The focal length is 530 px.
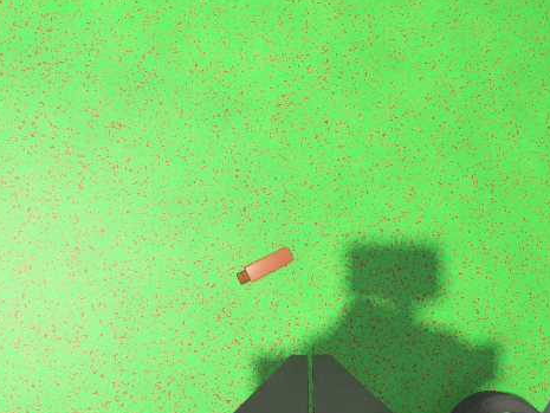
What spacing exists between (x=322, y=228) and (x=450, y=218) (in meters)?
0.11

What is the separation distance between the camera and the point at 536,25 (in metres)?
0.46

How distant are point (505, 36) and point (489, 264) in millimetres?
201

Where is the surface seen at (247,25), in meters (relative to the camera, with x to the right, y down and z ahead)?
(-0.020, -0.135, 0.394)

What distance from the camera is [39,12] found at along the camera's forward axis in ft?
1.19

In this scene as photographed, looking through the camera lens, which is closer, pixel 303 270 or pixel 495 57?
pixel 303 270

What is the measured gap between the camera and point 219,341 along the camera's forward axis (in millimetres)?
361

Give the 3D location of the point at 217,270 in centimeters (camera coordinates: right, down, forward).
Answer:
(-3.8, 4.3, 36.7)

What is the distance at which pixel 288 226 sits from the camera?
38.2 cm

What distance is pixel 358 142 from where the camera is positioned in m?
0.40

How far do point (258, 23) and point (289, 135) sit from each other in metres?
0.09

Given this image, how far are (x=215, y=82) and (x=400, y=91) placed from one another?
146mm

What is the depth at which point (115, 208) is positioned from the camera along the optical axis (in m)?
0.36

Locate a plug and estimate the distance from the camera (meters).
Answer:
(265,265), 0.369 meters

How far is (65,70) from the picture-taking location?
1.183ft

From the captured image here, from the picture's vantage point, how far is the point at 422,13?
432mm
